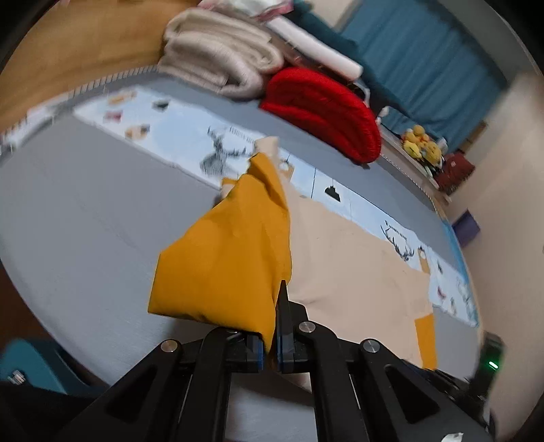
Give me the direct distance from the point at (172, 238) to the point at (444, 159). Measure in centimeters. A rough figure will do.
About 169 cm.

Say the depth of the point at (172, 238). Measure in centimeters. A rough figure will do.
About 30 cm.

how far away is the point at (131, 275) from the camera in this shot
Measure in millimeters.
About 233 mm.

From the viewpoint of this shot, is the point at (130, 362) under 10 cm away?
No.

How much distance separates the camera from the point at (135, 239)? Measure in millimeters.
About 266 mm.

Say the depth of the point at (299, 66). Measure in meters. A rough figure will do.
About 0.66 m.

